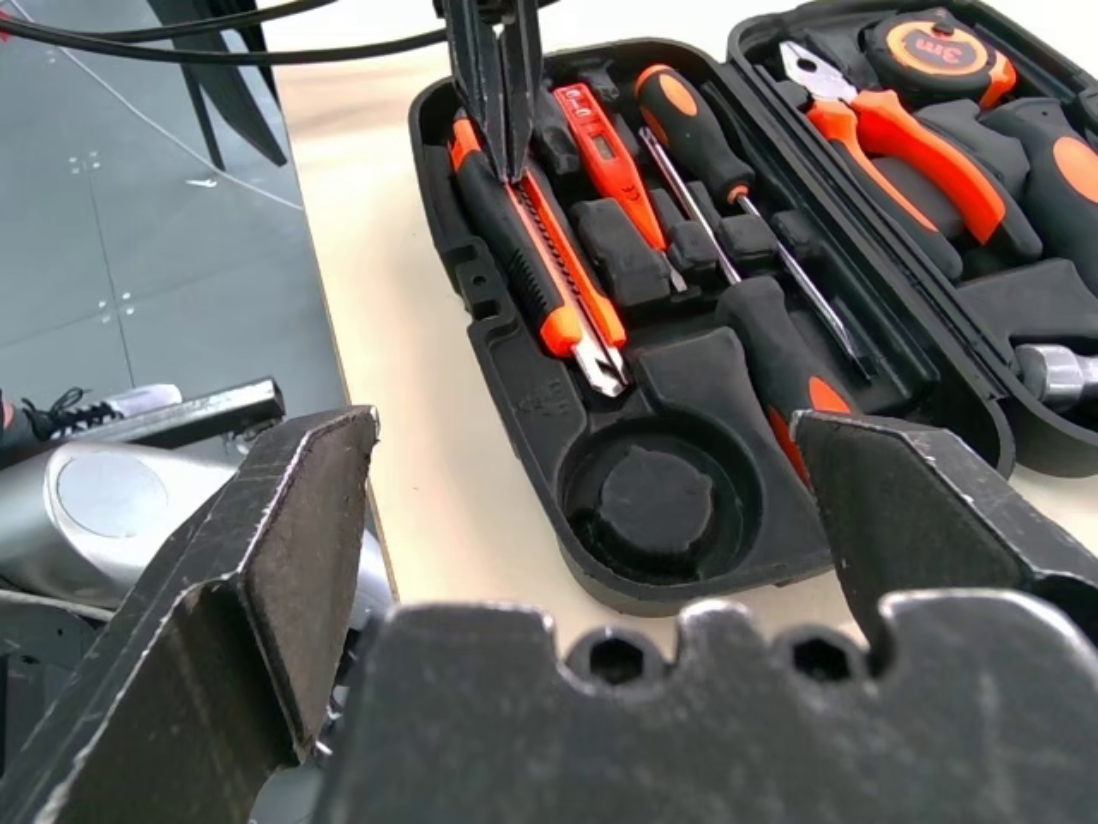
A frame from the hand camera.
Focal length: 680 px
The screwdriver handle near [676, 112] is roughly 2.2 centimeters across.
Relative to the camera, the tape measure near [923, 55] sits at a depth of 30.0 centimeters.
